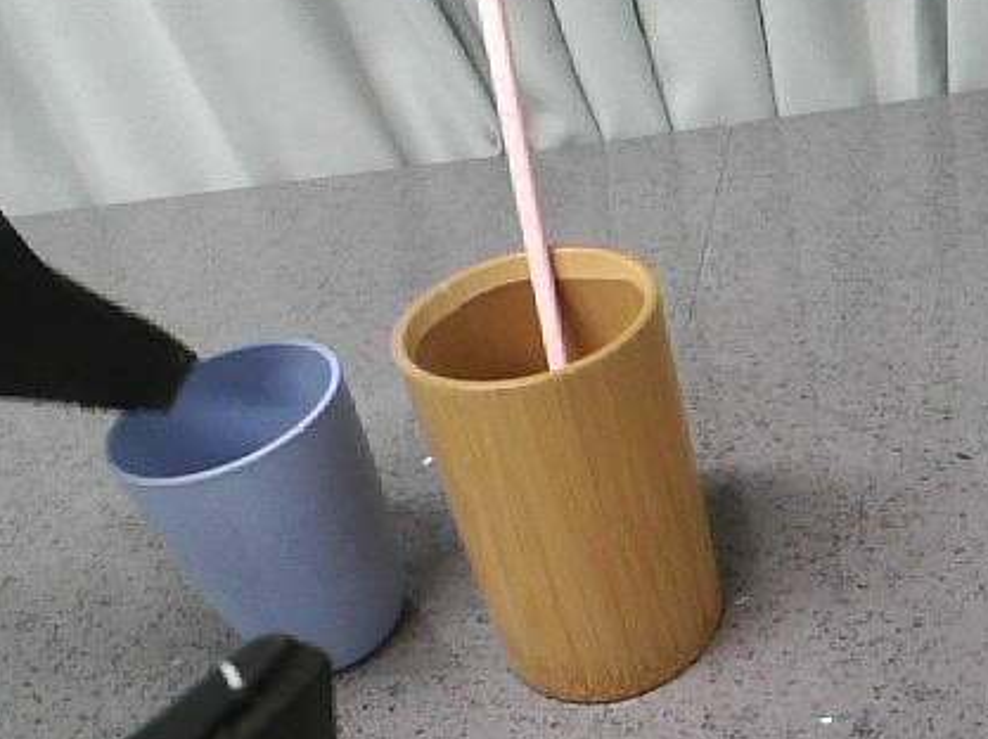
(1) In the camera's view, would moving the gripper a little to the left bring it sideways nearer to the cup?
Solution: Yes.
(2) Which way should the camera pan to bring the cup to the centre of the view, right or left?
Solution: Left.
